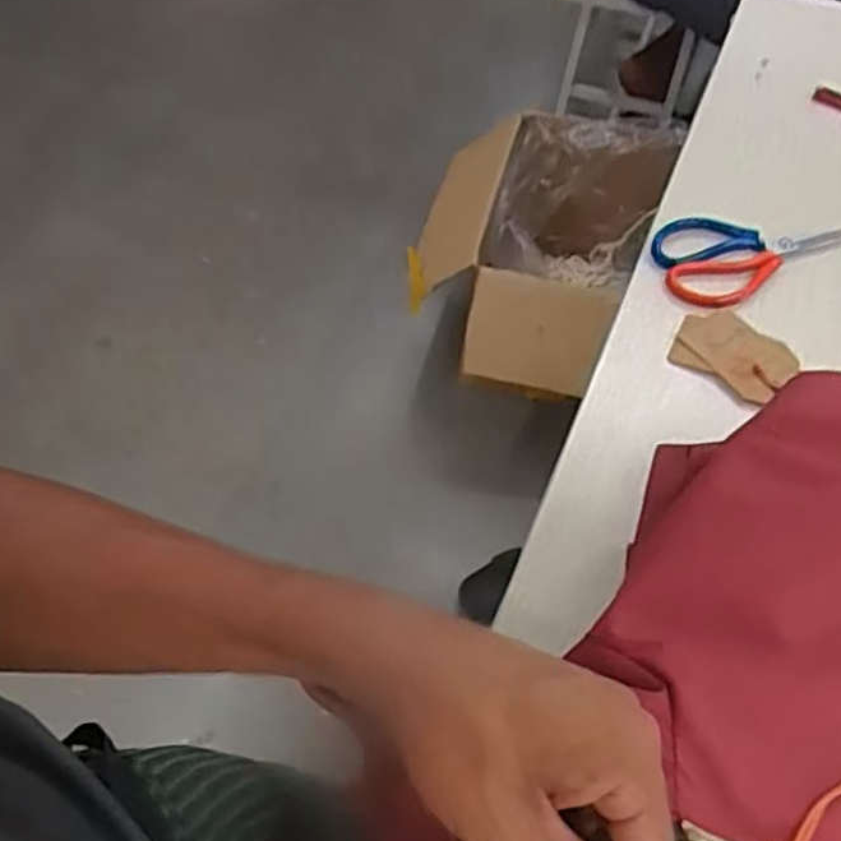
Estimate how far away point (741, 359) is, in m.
0.69
